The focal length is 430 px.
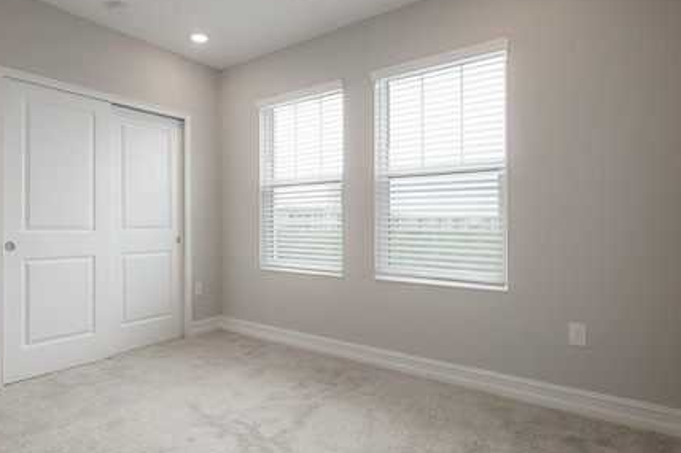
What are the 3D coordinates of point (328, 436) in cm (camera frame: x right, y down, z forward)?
(-7, 109, 219)

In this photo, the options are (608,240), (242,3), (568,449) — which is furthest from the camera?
(242,3)

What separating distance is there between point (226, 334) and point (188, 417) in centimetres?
181

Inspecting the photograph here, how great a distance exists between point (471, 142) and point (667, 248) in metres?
1.20

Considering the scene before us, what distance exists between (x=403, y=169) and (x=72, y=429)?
2690 millimetres

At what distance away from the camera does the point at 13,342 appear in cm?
269

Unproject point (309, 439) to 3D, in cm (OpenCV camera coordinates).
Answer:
(-17, 109, 215)

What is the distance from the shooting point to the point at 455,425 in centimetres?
240

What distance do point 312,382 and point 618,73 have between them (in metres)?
2.59

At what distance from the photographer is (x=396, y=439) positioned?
2202 mm

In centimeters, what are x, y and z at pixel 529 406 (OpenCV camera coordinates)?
(111, 109, 272)

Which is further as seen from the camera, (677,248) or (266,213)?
(266,213)

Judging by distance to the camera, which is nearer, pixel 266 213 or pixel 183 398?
pixel 183 398

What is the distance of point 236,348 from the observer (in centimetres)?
365

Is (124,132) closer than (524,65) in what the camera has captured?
No

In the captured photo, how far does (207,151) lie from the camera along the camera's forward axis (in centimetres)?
422

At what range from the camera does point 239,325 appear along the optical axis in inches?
164

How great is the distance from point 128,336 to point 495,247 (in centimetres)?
299

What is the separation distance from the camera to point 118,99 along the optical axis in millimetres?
3377

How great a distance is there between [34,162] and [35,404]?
5.42ft

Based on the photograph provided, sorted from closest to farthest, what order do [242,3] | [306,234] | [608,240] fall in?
[608,240], [242,3], [306,234]

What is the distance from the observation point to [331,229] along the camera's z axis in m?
3.71

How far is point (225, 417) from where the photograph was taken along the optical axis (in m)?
2.34
